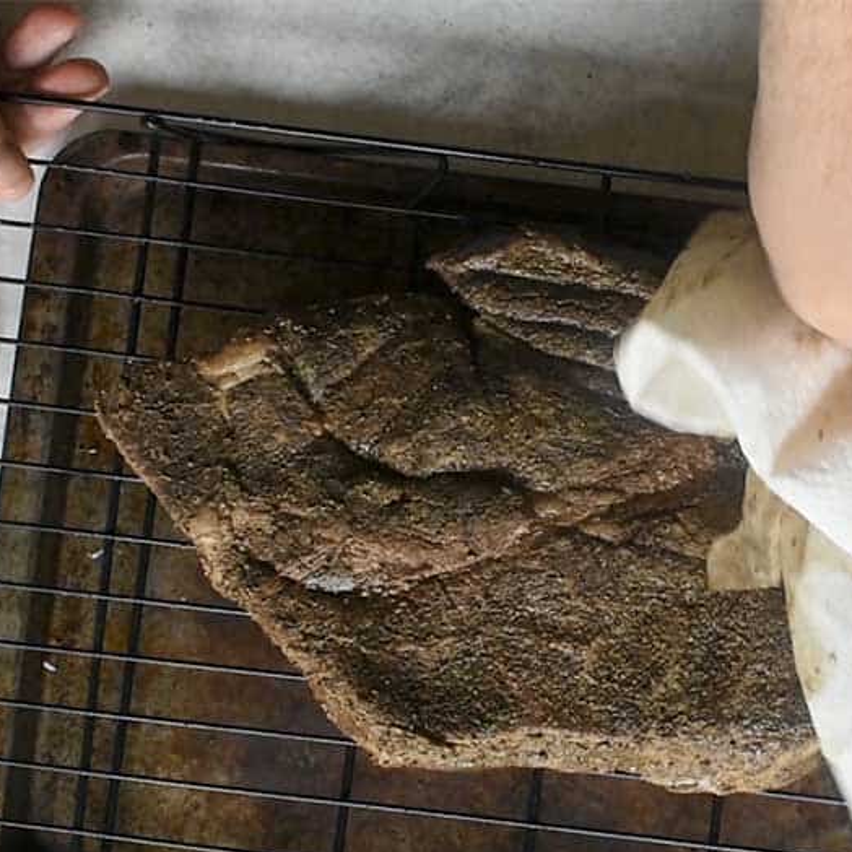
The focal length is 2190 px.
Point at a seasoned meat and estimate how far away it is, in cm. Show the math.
Position in the image: (470, 550)
Endpoints: (134, 365), (817, 750)
Apparent span = sqrt((817 - 134)**2 + (750 - 365)**2) = 784 px
Physical span ~ 27.5 cm
Depth = focal length * physical span / apparent span = 2190 * 27.5 / 784 = 76.8 cm
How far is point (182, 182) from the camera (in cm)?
82.7
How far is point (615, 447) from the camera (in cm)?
76.6
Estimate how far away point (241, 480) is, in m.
0.762
